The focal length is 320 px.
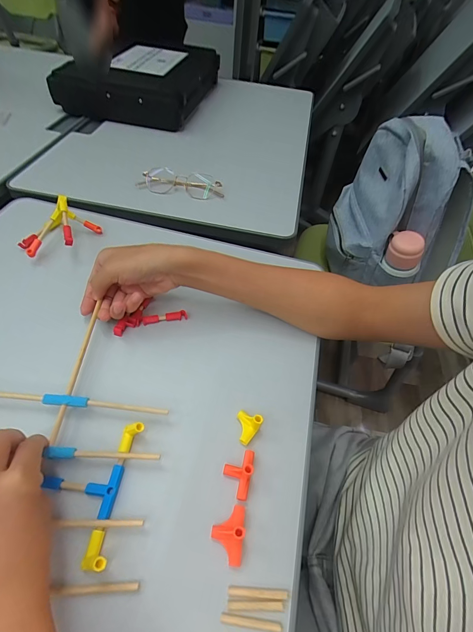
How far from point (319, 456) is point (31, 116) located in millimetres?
957

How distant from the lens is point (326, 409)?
107.3 centimetres

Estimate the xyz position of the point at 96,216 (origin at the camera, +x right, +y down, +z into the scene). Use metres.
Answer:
(-0.230, -0.164, 0.533)

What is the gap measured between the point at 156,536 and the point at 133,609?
45 mm

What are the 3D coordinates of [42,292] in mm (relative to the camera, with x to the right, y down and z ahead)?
(-252, -30, 420)

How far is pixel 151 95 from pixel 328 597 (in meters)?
0.947

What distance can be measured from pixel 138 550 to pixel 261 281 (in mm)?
276

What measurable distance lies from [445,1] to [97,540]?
1.867 meters

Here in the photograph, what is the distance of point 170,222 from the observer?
0.547 m

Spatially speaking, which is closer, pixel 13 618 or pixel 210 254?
pixel 13 618

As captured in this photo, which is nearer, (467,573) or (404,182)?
(467,573)

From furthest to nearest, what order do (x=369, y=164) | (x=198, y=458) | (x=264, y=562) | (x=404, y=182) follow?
(x=369, y=164) > (x=404, y=182) > (x=198, y=458) > (x=264, y=562)

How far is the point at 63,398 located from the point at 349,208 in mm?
771

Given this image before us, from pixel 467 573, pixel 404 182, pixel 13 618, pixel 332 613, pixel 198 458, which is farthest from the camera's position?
pixel 404 182

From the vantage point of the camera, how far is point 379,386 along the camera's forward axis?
3.416 feet

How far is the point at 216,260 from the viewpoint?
0.369 metres

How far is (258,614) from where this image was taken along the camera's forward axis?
0.241 meters

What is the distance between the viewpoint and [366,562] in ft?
1.066

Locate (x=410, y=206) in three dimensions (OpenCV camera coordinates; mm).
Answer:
(345, -217, 638)

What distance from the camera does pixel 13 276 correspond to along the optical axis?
1.413 feet

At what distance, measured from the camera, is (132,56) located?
0.891 metres

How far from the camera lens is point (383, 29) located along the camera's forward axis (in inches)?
28.29

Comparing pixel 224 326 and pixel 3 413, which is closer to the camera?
pixel 3 413
